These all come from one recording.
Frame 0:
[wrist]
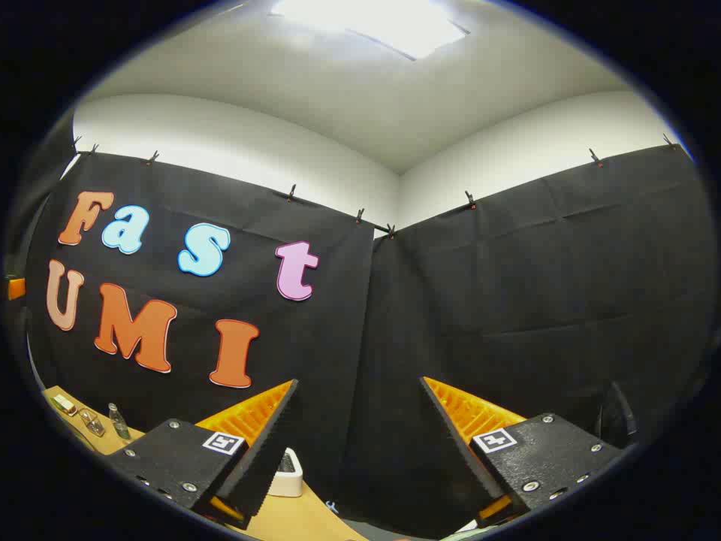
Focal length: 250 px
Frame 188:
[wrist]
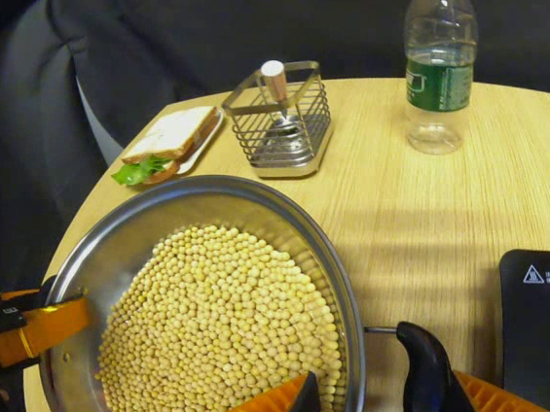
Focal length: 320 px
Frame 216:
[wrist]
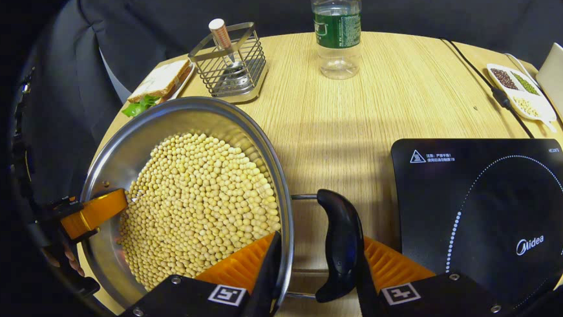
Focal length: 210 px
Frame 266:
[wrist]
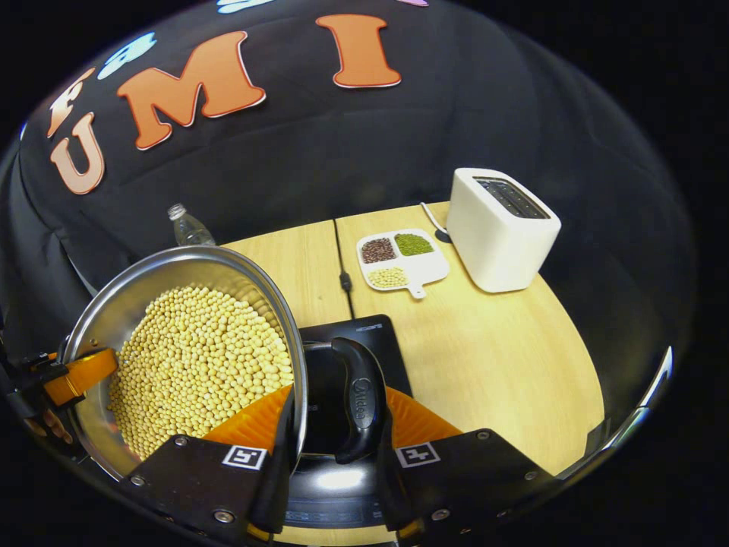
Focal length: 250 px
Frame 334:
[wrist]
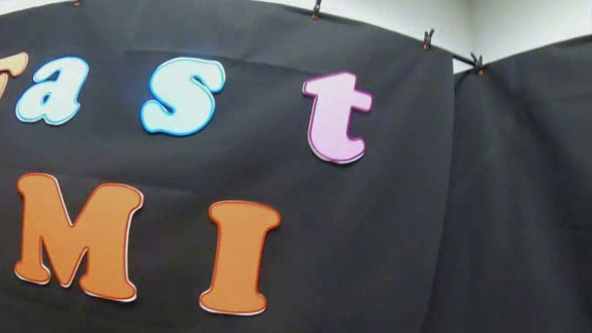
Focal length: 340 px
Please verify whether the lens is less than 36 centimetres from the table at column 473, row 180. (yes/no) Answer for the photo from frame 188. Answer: yes
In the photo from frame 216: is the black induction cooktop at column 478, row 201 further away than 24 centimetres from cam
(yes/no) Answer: no
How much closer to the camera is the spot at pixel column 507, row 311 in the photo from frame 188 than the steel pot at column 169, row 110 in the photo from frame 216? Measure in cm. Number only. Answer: 6.4
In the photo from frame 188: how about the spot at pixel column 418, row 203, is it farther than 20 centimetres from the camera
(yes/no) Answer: yes
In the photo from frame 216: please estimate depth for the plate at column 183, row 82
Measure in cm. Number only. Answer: 34.1
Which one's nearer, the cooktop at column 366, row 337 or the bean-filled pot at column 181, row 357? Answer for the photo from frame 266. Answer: bean-filled pot
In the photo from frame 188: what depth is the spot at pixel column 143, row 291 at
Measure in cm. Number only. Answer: 24.8
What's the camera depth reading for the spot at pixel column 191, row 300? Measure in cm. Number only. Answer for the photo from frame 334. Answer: 71.1
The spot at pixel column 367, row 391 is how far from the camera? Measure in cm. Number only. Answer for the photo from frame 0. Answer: 99.9
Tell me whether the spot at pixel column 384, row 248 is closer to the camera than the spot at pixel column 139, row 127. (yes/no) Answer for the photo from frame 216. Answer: yes
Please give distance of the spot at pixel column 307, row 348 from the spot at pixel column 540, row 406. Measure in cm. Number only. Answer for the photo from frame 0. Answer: 89.2
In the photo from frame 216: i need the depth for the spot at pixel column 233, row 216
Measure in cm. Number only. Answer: 17.9
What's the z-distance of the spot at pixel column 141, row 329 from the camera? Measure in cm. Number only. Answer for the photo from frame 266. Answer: 16.3
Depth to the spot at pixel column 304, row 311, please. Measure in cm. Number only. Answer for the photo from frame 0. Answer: 97.7
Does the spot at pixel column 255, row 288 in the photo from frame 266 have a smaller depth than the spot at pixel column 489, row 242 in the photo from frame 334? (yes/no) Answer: yes
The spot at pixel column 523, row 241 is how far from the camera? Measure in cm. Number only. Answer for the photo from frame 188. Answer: 19.0
